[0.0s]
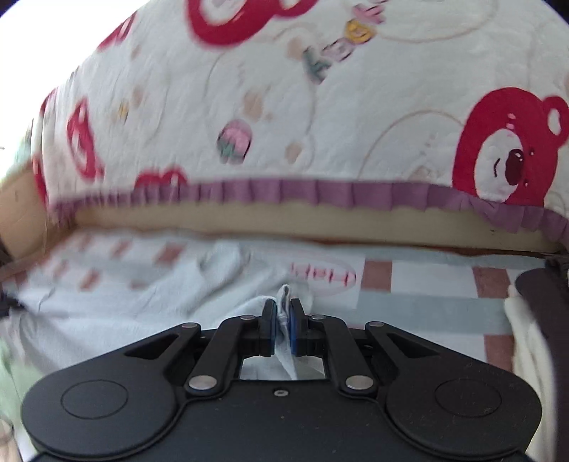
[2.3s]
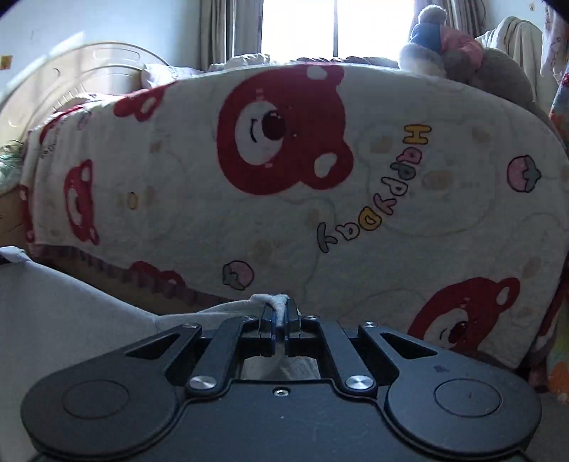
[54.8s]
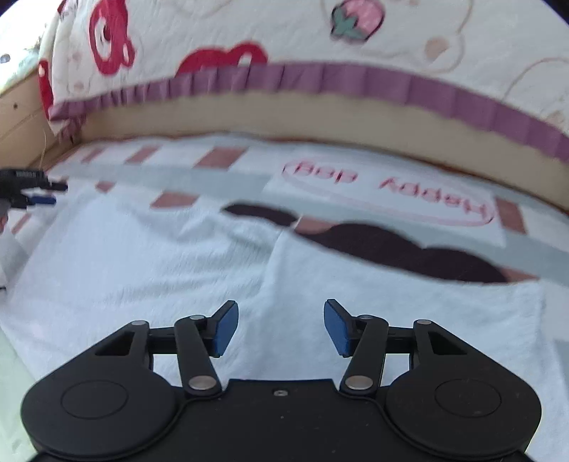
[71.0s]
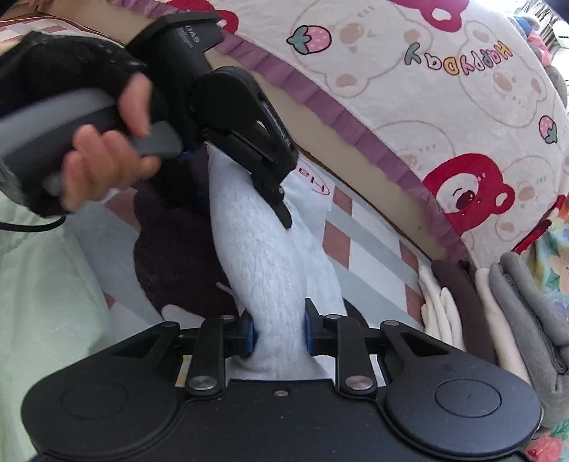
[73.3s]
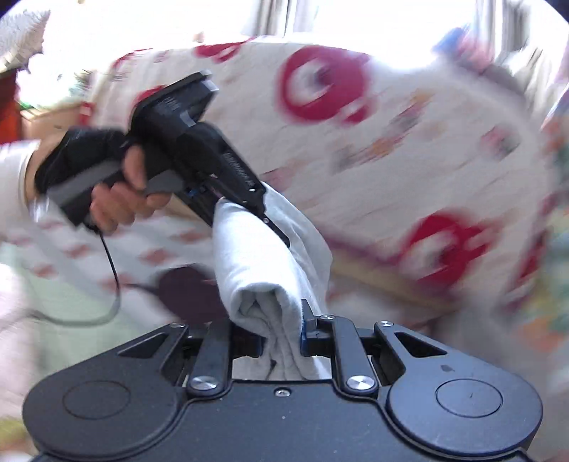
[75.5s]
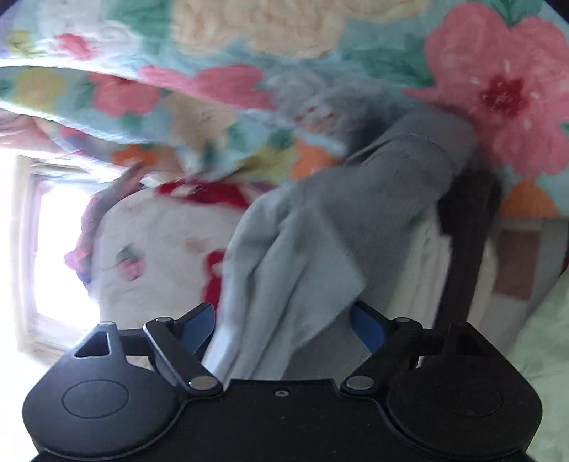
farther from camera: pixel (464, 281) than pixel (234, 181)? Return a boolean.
False
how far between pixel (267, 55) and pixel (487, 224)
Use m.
0.204 metres.
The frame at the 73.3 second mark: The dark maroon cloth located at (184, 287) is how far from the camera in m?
0.549 metres.
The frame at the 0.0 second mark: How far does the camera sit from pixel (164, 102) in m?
0.396 metres.
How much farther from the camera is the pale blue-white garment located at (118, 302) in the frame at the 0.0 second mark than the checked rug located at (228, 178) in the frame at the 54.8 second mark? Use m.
0.109 metres.
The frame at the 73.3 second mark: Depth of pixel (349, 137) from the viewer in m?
0.501 metres.
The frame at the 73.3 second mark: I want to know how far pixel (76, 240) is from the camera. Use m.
0.612 metres.
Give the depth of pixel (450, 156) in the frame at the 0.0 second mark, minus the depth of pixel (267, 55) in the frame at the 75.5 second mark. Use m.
0.125 metres.
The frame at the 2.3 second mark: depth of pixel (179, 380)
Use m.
0.065 metres.
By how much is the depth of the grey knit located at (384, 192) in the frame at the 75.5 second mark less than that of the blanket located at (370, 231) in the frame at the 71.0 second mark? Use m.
0.332 metres.
